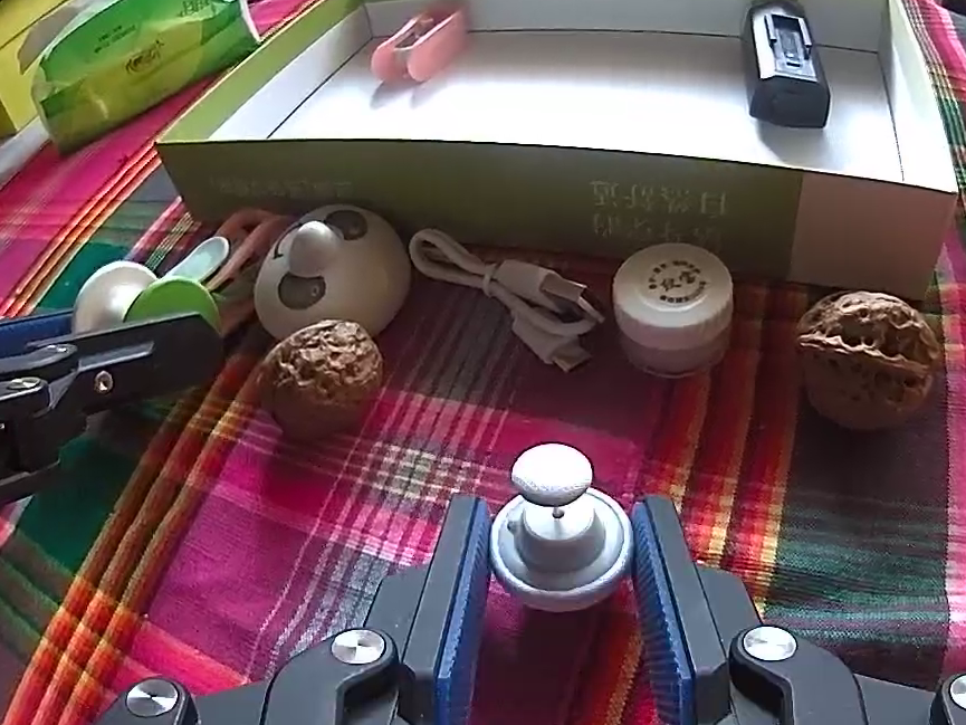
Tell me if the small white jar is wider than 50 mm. No.
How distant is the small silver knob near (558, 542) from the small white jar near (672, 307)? 60 mm.
